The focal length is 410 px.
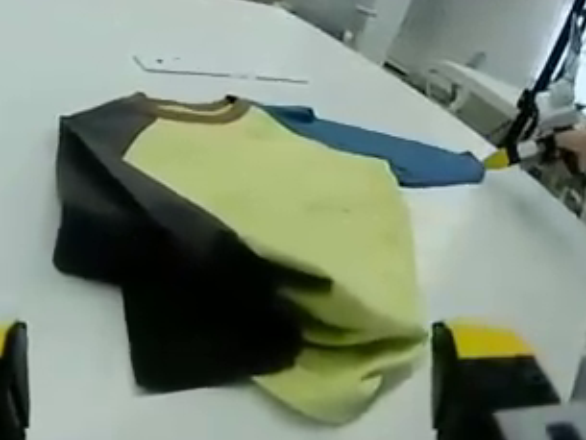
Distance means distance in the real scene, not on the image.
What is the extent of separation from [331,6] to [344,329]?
3019 millimetres

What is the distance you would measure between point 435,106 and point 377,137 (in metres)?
0.417

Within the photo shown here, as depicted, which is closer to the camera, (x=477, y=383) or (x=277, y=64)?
(x=477, y=383)

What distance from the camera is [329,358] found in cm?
22.0

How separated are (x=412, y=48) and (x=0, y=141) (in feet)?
17.456

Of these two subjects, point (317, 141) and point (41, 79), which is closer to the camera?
point (41, 79)

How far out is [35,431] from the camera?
0.134 meters

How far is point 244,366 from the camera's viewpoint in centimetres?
20.5

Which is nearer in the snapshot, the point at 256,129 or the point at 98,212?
the point at 98,212

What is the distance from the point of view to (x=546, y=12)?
3627mm

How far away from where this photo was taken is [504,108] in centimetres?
195.3

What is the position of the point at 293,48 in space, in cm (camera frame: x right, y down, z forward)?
(0.7, -35.6, 79.6)

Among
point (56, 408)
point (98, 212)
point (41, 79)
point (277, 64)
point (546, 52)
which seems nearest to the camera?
point (56, 408)

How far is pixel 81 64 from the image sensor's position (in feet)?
1.311

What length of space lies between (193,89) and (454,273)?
1.179 ft

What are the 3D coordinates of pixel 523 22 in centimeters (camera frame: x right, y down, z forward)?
(287.7, -216.7, 384.5)

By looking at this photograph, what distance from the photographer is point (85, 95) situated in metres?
0.355

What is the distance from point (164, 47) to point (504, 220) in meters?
0.558

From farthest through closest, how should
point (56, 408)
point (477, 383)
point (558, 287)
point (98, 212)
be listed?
point (558, 287), point (98, 212), point (56, 408), point (477, 383)

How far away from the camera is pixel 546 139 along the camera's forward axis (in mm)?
534

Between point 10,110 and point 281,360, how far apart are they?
1.004ft

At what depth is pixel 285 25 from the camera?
38.12 inches

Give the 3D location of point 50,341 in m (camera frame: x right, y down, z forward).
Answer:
(-0.117, 0.066, 0.170)
